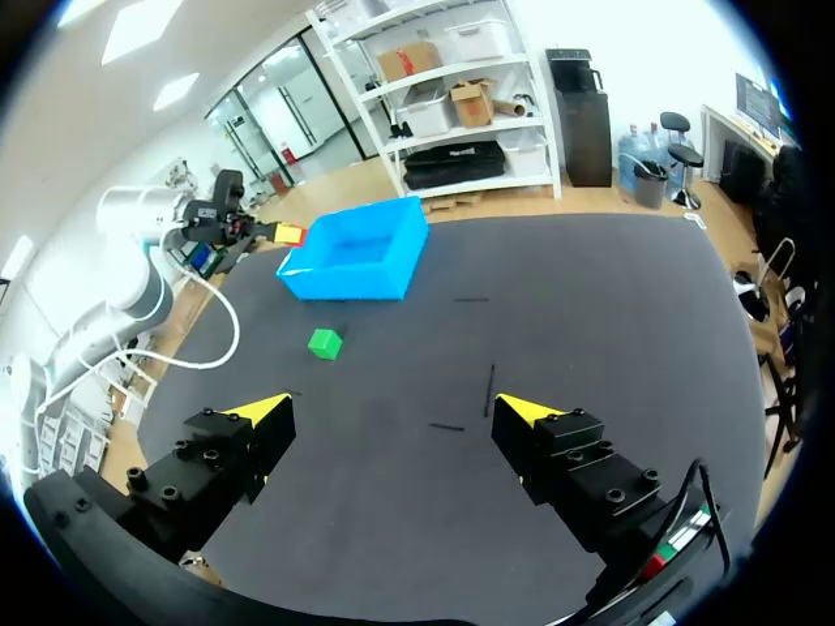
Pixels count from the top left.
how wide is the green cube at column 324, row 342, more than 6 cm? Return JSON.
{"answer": false}
